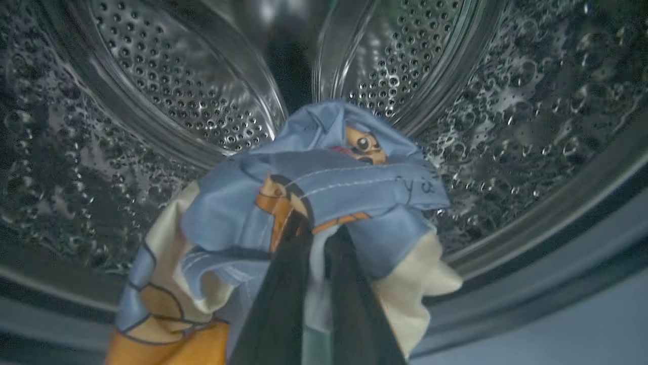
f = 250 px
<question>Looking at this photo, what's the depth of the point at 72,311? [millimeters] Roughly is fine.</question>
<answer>139</answer>
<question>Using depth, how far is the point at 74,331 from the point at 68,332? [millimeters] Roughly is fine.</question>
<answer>3</answer>
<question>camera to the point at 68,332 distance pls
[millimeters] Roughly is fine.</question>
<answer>132</answer>
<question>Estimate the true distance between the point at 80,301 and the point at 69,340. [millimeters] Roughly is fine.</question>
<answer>22</answer>
